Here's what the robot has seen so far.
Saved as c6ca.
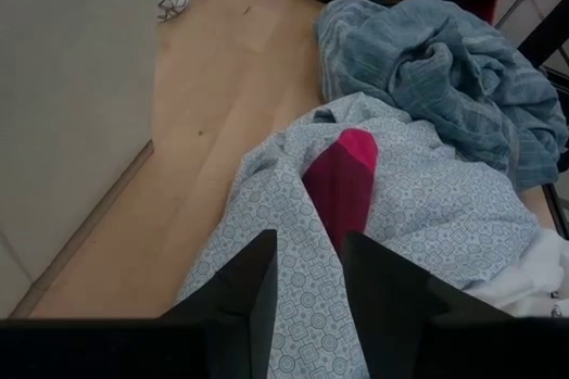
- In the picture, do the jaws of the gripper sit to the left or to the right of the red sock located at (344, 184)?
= left
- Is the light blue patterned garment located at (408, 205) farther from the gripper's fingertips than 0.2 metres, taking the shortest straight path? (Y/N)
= N
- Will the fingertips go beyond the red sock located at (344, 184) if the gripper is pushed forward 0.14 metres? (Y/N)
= Y
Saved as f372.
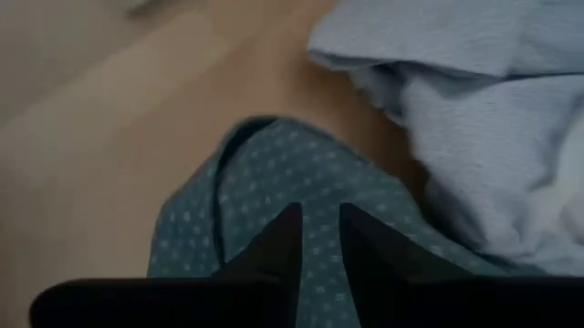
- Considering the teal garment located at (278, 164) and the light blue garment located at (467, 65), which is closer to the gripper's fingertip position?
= teal garment
